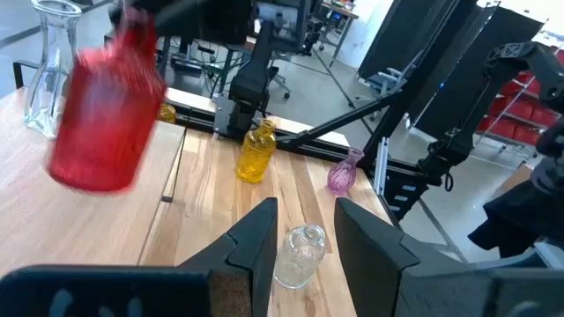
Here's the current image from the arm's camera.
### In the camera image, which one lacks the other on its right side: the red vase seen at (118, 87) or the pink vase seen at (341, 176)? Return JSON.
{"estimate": "the pink vase"}

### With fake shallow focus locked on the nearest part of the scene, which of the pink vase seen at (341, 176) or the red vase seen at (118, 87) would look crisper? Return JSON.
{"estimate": "the red vase"}

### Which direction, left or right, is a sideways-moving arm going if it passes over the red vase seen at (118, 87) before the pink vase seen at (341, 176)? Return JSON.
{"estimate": "right"}

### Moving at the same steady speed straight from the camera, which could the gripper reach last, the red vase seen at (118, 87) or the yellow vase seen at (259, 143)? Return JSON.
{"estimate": "the yellow vase"}

